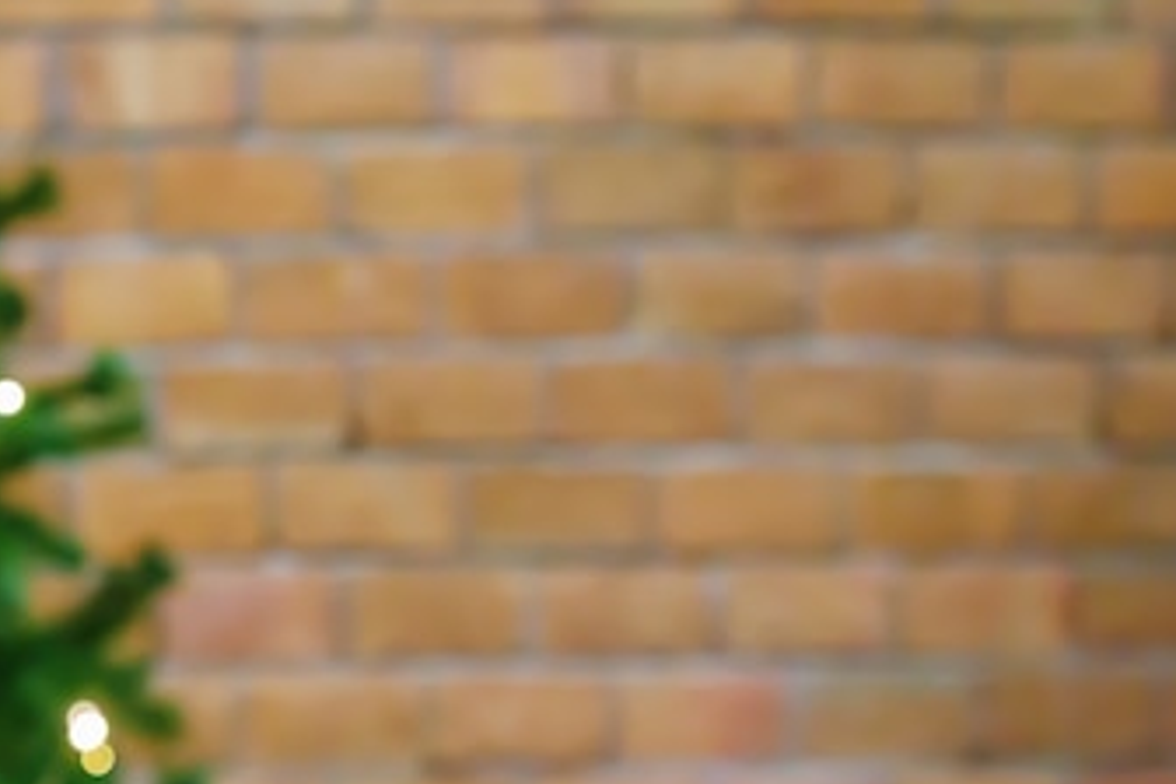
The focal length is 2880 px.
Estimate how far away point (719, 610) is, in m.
3.334
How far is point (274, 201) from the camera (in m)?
3.317
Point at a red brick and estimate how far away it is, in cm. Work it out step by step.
Position in the image: (334, 299)
Edges: (243, 302), (425, 292)
Size in pixels = √((425 − 243)² + (302 − 292)²) = 182 px
Physical size ≈ 21.0 cm
Depth = focal length × physical size ÷ size in pixels = 2880 × 21.0 ÷ 182 = 332.3 cm
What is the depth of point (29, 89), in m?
3.313
